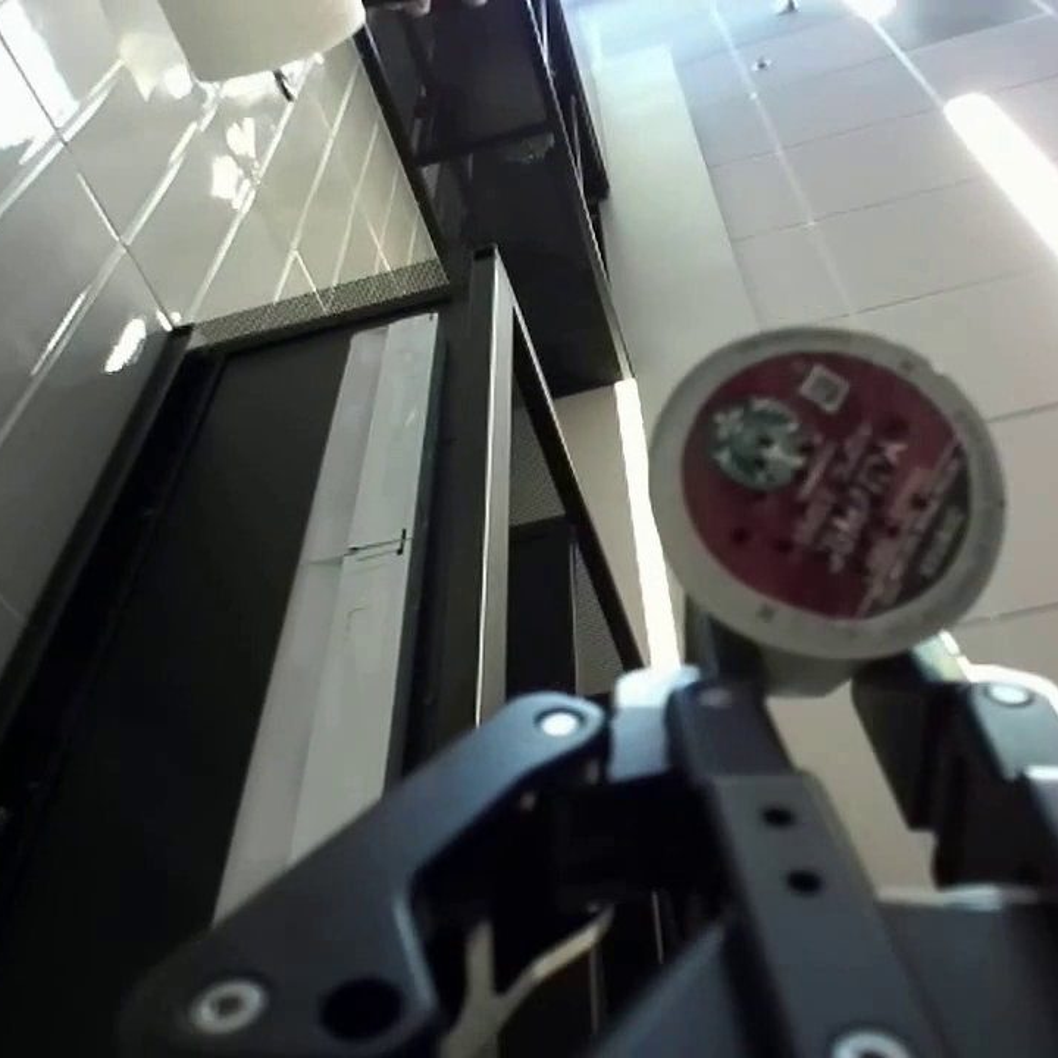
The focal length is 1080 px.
(1) Width across the white coffee pod, please. Report lengths in centimeters. Roughly is fine. Leave out the unit.
Solution: 4
(2) How much distance separates the camera from the white coffee pod? Report lengths in centimeters. Roughly is fine. Leave out the unit.
Solution: 14
